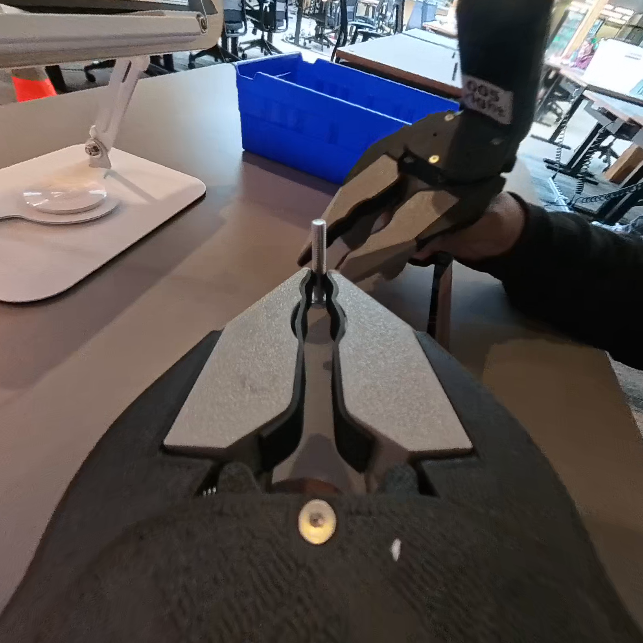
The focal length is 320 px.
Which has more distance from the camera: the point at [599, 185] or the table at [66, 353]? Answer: My answer is the point at [599, 185].
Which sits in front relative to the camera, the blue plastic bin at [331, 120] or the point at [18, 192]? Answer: It's the point at [18, 192].
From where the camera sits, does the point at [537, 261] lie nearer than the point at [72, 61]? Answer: no
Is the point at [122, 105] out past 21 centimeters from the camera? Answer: yes
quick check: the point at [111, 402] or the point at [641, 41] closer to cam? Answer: The point at [111, 402] sits closer.
